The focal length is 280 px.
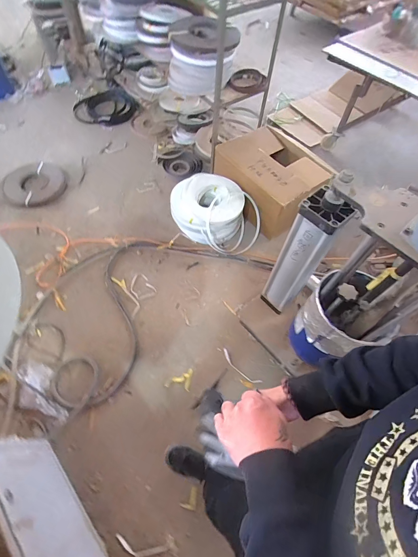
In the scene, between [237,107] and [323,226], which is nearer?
[323,226]

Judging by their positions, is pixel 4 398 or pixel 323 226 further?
pixel 4 398

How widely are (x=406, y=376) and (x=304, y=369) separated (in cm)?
94.6

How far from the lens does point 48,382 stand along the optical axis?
1.25 metres

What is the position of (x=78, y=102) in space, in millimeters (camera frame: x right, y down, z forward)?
(-1089, -1471, 2372)

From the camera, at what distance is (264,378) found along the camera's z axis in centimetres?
141.5

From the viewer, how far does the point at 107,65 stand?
2264mm

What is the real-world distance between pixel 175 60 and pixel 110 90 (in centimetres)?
115.7

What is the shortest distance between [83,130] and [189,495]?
2493 millimetres

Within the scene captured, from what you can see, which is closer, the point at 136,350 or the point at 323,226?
the point at 323,226

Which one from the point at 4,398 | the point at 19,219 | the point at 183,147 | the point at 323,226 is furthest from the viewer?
the point at 183,147

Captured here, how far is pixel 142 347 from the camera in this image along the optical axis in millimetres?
1447

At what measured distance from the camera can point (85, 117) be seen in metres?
2.23

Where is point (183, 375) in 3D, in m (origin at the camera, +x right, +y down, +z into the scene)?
(-0.125, 0.472, 1.385)

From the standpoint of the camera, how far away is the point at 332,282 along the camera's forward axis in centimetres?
105.3

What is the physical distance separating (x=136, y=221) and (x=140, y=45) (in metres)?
1.04

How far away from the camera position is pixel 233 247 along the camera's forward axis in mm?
1853

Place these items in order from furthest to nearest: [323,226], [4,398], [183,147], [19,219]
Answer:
[183,147], [19,219], [4,398], [323,226]

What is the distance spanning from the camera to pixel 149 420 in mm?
1284

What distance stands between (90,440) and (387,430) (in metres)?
1.25

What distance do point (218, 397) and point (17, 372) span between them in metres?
1.25

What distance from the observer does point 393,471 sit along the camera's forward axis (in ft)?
0.93

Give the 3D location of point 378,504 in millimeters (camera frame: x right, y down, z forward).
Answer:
(161, 215, 271)
